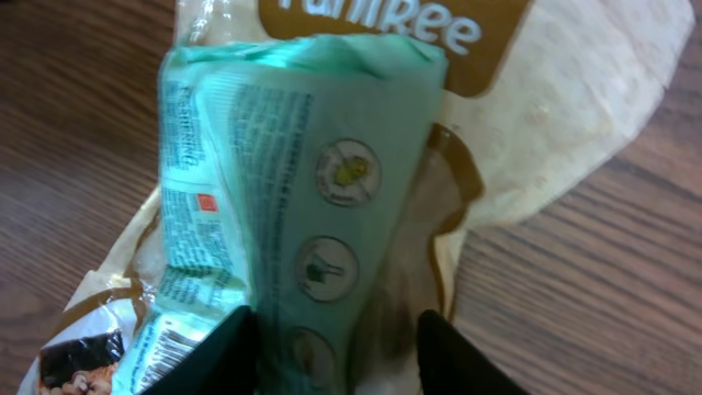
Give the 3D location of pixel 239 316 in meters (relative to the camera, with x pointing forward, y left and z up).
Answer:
(0.084, 0.026, -0.029)

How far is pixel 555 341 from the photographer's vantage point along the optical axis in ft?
0.40

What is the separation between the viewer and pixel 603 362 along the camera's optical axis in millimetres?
120

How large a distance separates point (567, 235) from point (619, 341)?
0.04 m

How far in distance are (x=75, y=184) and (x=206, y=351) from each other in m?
0.13

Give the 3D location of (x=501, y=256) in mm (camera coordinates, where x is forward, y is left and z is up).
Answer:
(122, -53, -21)

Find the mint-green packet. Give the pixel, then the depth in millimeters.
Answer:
[296, 188], 82 millimeters

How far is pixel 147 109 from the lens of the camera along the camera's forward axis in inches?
5.58

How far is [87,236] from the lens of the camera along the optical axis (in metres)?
0.16

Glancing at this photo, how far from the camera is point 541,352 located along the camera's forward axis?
124mm

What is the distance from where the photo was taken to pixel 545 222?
0.12 meters

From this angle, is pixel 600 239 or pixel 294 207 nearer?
pixel 294 207

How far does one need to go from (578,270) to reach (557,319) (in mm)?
19

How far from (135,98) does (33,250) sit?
0.09 meters

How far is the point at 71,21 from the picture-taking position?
0.14 m

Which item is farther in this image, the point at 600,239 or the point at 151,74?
the point at 151,74

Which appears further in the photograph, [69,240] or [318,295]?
[69,240]

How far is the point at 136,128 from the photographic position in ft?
0.47
